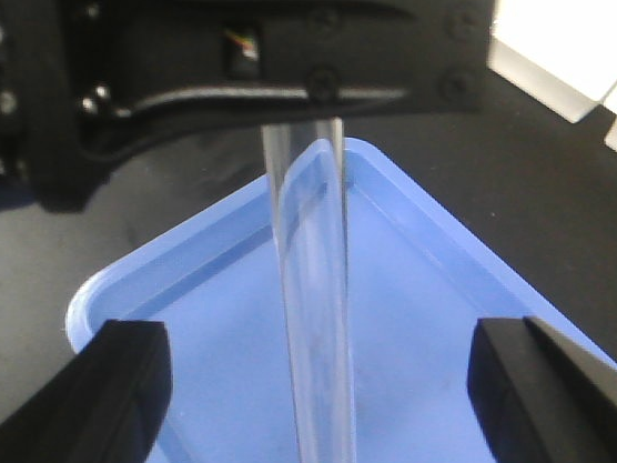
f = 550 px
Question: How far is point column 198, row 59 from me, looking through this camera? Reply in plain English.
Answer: Maybe 8.9 cm.

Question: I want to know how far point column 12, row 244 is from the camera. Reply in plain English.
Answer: It's 42.1 cm away.

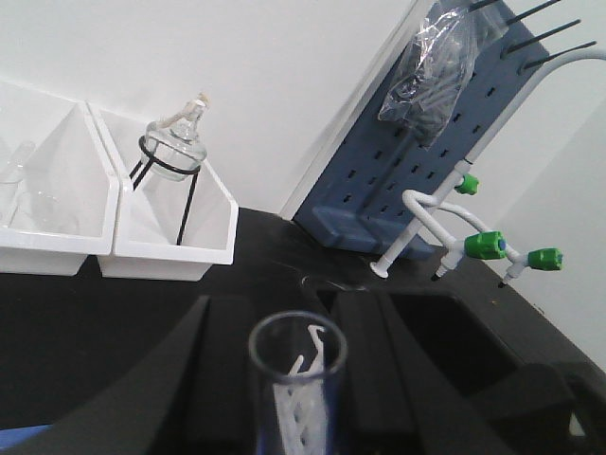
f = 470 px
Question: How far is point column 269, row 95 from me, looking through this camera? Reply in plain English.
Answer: Maybe 75.7 cm.

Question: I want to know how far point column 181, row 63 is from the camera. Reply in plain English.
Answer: It's 65.1 cm away.

